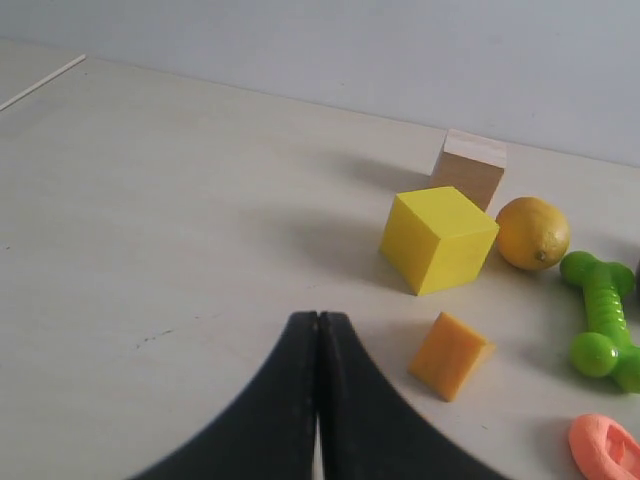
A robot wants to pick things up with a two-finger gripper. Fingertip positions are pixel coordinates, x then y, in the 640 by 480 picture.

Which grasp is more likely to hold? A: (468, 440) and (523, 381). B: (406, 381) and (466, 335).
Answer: B

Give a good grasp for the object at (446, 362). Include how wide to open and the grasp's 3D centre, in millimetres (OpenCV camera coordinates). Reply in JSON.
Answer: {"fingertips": [[400, 373], [488, 359]], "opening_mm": 65, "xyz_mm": [82, 94, 314]}

